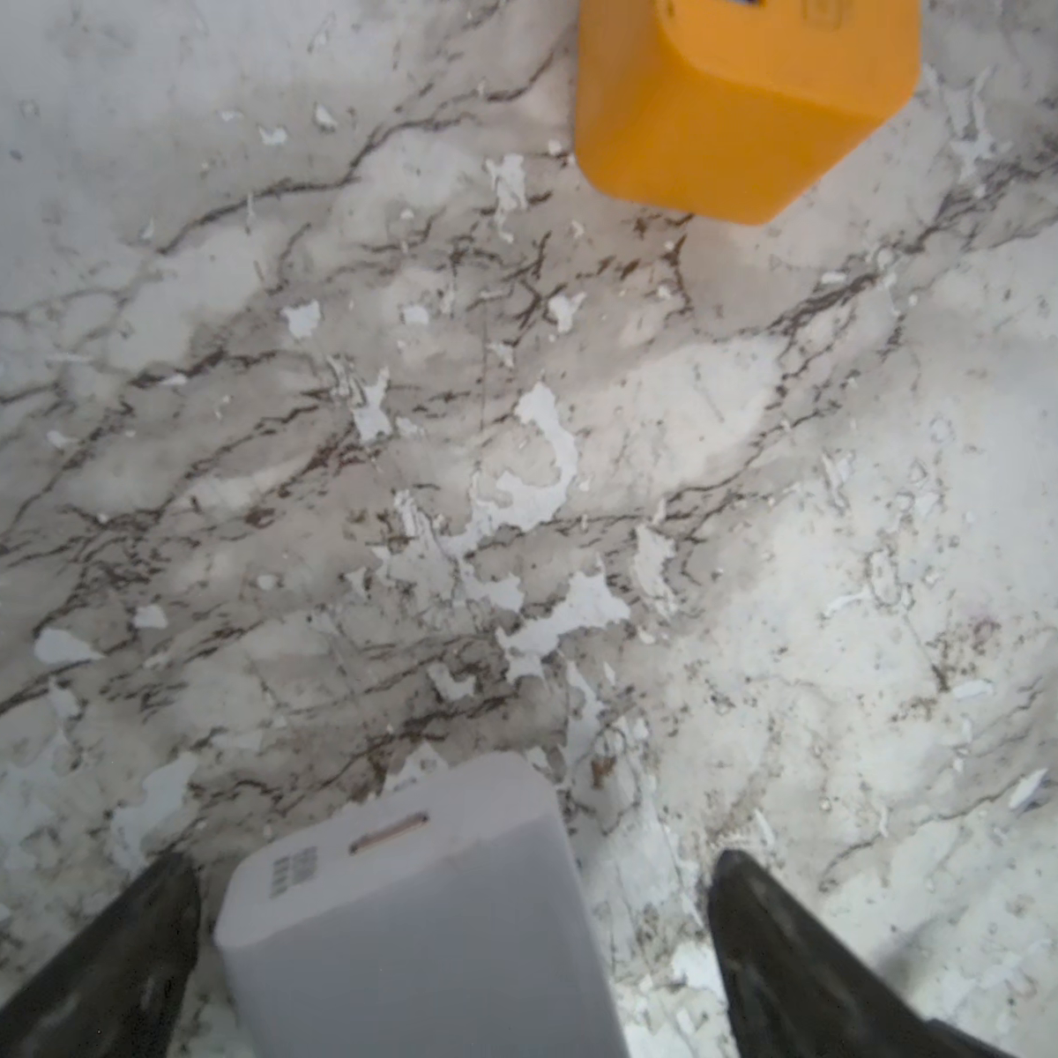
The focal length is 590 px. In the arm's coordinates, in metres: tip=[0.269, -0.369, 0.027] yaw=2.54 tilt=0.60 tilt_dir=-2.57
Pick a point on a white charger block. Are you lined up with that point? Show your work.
White charger block: pixel (413, 926)
Going straight down, the gripper lands at: (443, 874)
Error right in the picture ≈ -0.008 m
Error up in the picture ≈ 0.002 m
Picture right, in the arm's axes = (cos(yaw), sin(yaw)) = (cos(2.54), sin(2.54)) = (-0.824, 0.566)
Picture up, in the arm's axes = (-sin(yaw), cos(yaw)) = (-0.566, -0.824)
Move = error right * picture right + error up * picture up = -0.008 * (-0.824, 0.566) + 0.002 * (-0.566, -0.824) = (0.005, -0.006) m
New position = tip + move = (0.269, -0.369) + (0.005, -0.006) = (0.274, -0.375) m
Distance to move = sqrt(0.005^2 + (-0.006)^2) = 0.008 m
Lined up (within 0.02 m)? 0.008 < 0.02, so yes
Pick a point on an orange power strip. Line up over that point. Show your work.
Orange power strip: pixel (742, 100)
Going straight down, the gripper lands at: (443, 874)
Error right in the picture ≈ 0.044 m
Error up in the picture ≈ 0.115 m
Picture right, in the arm's axes = (cos(yaw), sin(yaw)) = (cos(2.54), sin(2.54)) = (-0.824, 0.566)
Picture up, in the arm's axes = (-sin(yaw), cos(yaw)) = (-0.566, -0.824)
Move = error right * picture right + error up * picture up = 0.044 * (-0.824, 0.566) + 0.115 * (-0.566, -0.824) = (-0.101, -0.070) m
New position = tip + move = (0.269, -0.369) + (-0.101, -0.070) = (0.168, -0.439) m
Distance to move = sqrt((-0.101)^2 + (-0.070)^2) = 0.123 m
Lined up to begin with (within 0.02 m)? 0.123 >= 0.02, so no
